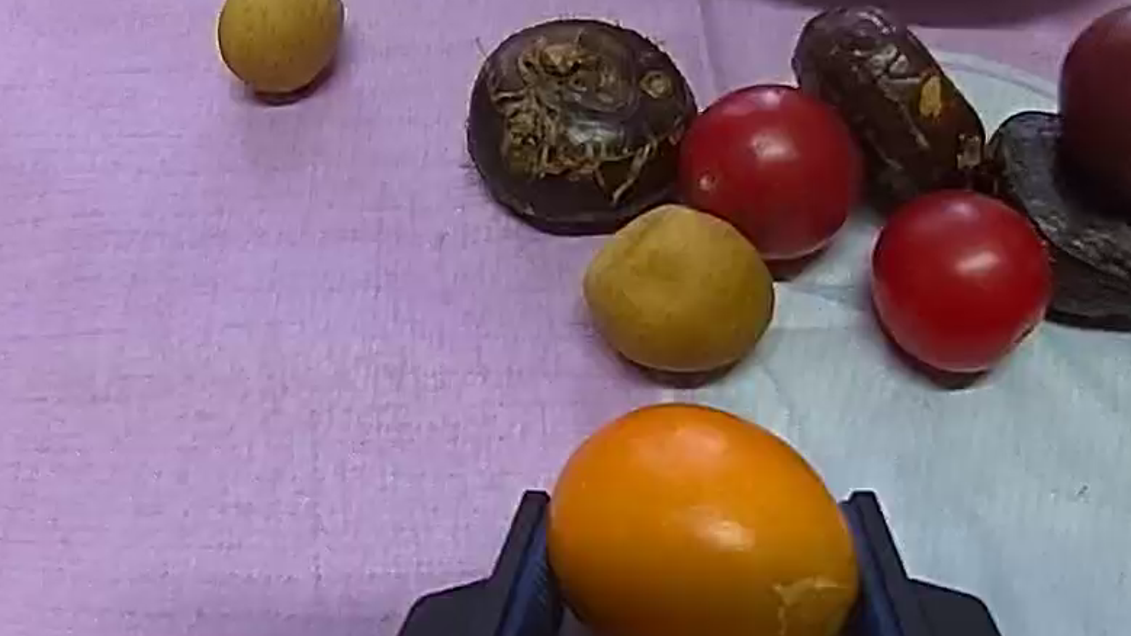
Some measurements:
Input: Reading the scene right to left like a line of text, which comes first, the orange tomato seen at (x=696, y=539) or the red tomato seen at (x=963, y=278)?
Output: the red tomato
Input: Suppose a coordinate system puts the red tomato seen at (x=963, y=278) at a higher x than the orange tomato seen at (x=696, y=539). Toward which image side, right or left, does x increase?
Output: right
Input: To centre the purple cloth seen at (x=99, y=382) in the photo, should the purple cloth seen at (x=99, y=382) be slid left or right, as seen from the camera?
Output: right
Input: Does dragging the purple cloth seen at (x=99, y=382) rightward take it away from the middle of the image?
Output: no
